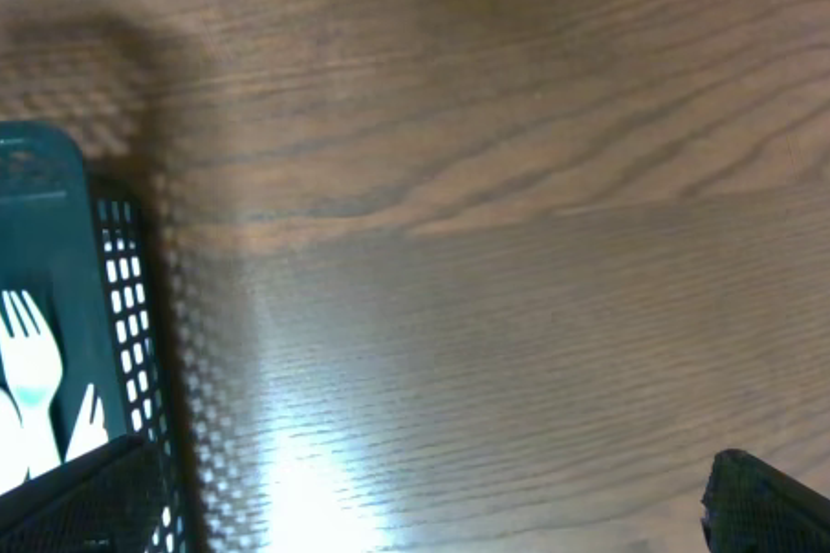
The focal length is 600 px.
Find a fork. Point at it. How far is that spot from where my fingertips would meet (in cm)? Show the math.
Where the fingertips would meet: pixel (427, 490), depth ≈ 9.5 cm
Fork: pixel (28, 350), depth ≈ 27.6 cm
Forward = object depth - fingertip depth = 27.6 - 9.5 = 18.1 cm
Right of the fingertips ≈ -18.8 cm
Down from the fingertips ≈ 0.2 cm
Straight-line distance = √(forward² + right² + down²) = √(18.1² + (-18.8)² + 0.2²) = 26.1 cm
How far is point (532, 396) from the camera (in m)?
0.309
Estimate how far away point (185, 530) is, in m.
0.292
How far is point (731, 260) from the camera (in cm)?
31.1
